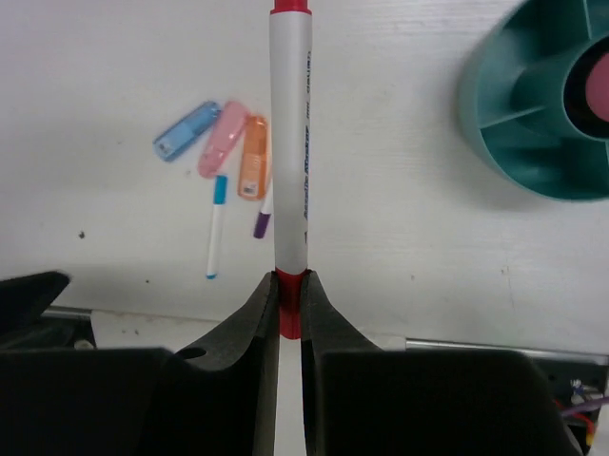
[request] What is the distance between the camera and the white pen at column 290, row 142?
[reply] 12 cm
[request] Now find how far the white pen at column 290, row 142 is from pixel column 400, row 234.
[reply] 29 cm
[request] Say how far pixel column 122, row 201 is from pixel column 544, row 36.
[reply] 44 cm
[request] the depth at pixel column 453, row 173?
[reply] 36 cm
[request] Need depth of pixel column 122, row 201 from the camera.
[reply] 44 cm
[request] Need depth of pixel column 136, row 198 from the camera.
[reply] 44 cm
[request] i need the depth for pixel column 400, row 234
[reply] 39 cm
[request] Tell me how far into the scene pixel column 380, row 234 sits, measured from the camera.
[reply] 39 cm
